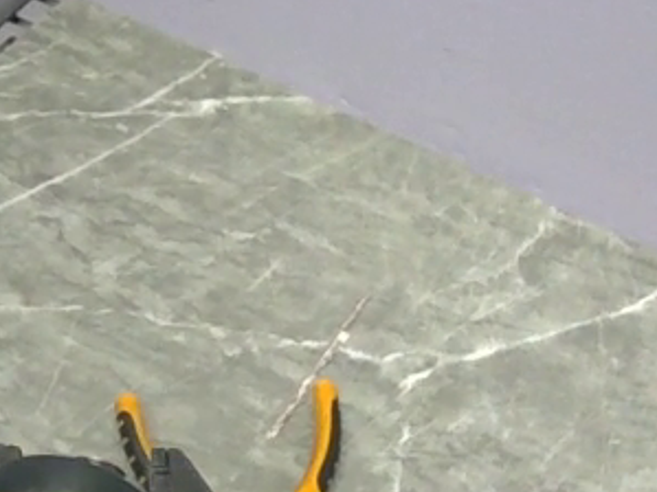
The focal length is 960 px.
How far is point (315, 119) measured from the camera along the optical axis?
1.978ft

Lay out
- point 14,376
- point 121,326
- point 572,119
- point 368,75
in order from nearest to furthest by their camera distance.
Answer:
point 14,376, point 121,326, point 572,119, point 368,75

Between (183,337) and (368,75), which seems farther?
(368,75)

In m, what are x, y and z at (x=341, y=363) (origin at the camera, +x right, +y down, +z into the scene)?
(0.006, 0.060, 0.492)

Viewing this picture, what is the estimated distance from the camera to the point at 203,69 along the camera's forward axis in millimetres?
617

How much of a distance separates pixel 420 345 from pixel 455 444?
57 millimetres

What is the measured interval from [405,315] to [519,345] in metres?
0.059

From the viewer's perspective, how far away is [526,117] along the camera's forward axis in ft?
1.860

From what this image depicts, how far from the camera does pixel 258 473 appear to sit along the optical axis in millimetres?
444

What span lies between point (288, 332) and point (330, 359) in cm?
2.5

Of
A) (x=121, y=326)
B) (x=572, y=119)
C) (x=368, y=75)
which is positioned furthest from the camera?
(x=368, y=75)

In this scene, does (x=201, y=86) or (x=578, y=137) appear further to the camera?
(x=201, y=86)

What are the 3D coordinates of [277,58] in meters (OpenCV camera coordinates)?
(-0.034, -0.116, 0.614)

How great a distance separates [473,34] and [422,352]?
17.4cm

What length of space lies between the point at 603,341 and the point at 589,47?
0.489 ft

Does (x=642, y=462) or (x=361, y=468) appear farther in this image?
(x=642, y=462)

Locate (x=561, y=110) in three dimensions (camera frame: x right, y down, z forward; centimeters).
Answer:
(11.9, -7.0, 55.5)

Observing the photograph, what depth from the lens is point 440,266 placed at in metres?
0.545

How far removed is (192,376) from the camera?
0.470 metres

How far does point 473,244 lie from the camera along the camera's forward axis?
0.560m

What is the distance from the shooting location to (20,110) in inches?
22.33

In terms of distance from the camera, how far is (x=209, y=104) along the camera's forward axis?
23.52 inches

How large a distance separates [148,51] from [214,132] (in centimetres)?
8.3
